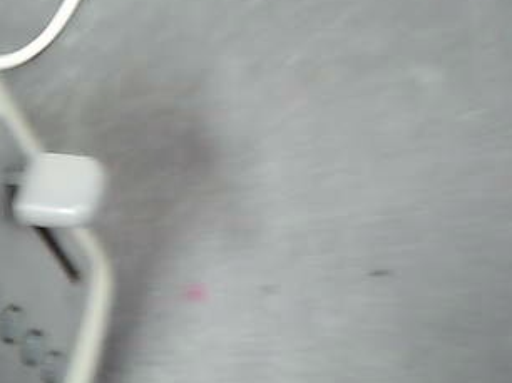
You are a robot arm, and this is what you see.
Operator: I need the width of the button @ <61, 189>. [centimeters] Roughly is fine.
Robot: 3 cm
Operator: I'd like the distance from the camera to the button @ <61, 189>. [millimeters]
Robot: 260 mm
